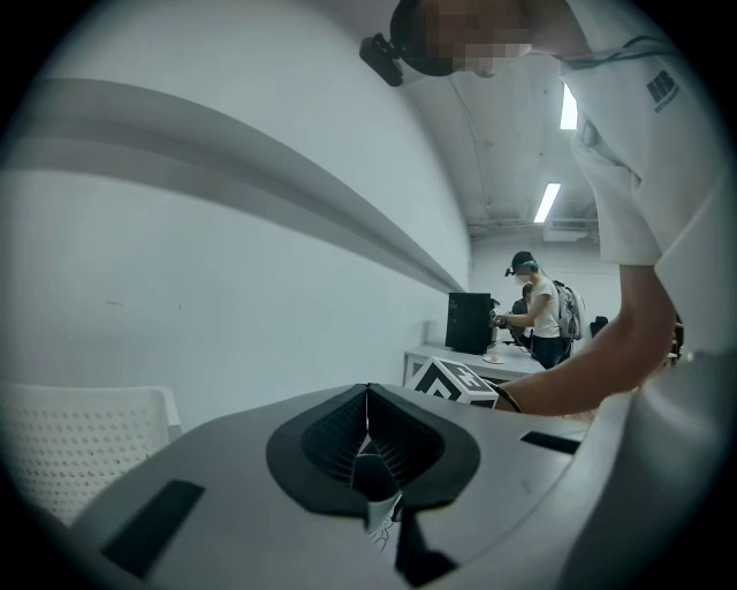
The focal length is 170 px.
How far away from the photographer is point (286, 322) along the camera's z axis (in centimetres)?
54.3

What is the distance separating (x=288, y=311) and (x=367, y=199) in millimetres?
502

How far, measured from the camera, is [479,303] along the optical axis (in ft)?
4.304

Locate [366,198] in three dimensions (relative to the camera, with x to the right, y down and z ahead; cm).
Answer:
(-0.2, -36.9, 61.5)

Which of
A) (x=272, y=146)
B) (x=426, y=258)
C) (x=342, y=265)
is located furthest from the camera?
(x=426, y=258)

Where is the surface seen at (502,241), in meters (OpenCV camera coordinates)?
(3.183, -1.268, 3.400)

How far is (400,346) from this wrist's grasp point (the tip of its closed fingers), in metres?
1.123

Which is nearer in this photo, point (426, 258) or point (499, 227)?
point (426, 258)

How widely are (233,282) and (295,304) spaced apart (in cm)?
21.1

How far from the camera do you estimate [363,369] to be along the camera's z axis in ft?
2.835

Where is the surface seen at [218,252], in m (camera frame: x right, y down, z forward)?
(-0.400, -0.114, 0.376)

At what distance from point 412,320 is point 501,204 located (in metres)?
3.221

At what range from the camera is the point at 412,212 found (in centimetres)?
96.0

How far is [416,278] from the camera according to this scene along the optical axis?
1355mm

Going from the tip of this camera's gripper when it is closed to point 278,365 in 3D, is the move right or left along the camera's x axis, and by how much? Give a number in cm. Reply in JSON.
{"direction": "left", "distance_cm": 30.2}

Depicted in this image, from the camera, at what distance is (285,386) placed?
1.738 feet

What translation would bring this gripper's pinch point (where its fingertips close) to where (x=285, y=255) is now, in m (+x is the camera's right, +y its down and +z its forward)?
(-0.277, -0.184, 0.421)

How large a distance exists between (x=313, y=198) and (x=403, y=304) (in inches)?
33.84

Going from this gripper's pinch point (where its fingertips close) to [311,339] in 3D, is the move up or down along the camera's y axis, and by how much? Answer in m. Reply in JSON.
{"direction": "down", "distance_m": 0.111}

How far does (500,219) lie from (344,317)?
13.531 ft

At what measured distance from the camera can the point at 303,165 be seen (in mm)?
425

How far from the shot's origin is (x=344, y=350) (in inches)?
29.72

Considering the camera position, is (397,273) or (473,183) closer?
(397,273)

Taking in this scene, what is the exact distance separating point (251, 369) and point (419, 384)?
499 millimetres

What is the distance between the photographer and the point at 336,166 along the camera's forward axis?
487mm

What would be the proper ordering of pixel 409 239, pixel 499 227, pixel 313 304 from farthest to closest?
1. pixel 499 227
2. pixel 409 239
3. pixel 313 304

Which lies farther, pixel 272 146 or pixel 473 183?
pixel 473 183
